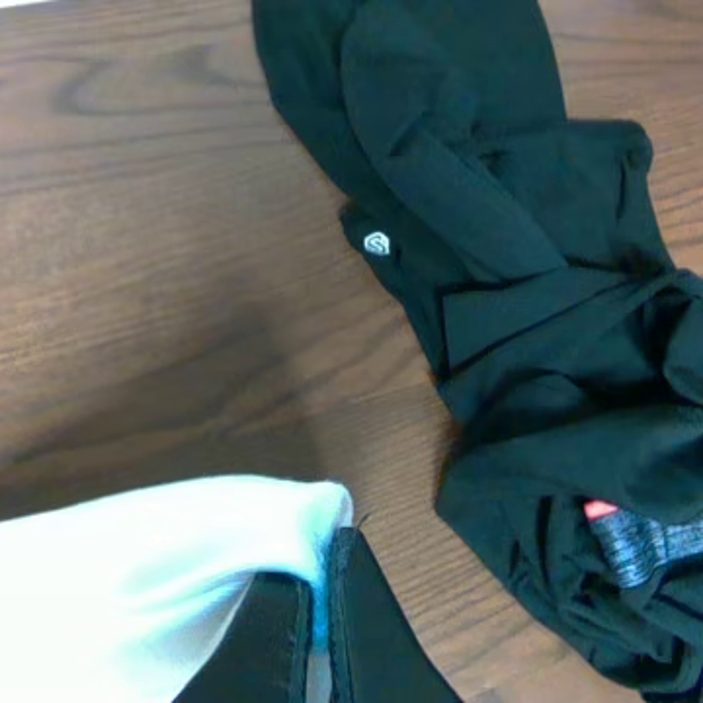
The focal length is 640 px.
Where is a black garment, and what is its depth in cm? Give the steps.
Pixel: (577, 338)
Opposite edges: (437, 378), (692, 275)
Size in pixels = √((692 − 437)² + (378 − 275)²) = 275 px
Real size ≈ 16.1 cm
Depth = focal length × real size ÷ size in pixels = 640 × 16.1 ÷ 275 = 37.5 cm
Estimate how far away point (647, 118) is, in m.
0.49
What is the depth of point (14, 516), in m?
0.36
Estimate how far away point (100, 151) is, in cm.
43.3
